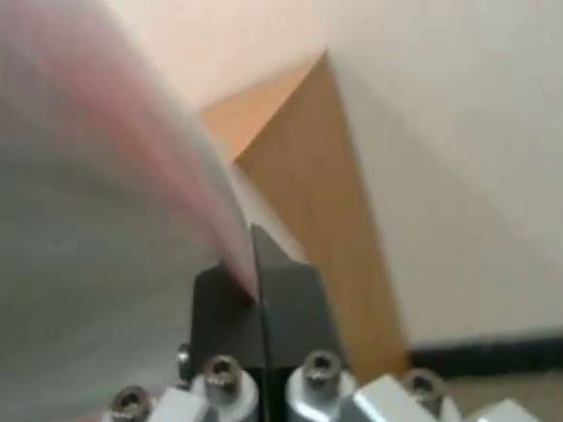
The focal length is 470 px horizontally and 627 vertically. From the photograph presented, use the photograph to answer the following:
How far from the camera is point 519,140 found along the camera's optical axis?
637mm

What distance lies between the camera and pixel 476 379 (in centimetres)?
76.5

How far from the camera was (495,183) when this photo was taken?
0.664m

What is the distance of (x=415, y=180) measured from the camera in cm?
69.9

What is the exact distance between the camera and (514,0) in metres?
0.589

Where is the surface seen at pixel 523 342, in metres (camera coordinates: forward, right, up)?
(0.721, 0.341, -0.141)

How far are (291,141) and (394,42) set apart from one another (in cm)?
20.9

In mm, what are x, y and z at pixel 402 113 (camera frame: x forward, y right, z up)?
(674, 162, 101)

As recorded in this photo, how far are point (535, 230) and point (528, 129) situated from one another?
0.347 feet

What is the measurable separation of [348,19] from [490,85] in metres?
0.188

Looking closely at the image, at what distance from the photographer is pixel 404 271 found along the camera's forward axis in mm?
751

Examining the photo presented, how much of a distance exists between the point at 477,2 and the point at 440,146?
143 mm

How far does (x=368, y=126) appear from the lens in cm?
69.5

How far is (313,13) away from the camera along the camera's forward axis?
2.193ft

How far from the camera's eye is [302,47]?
0.688 metres

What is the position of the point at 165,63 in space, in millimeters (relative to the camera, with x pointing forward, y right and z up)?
(766, -194, 184)

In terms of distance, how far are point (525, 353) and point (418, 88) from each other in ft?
1.082

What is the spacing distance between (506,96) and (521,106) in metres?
0.020
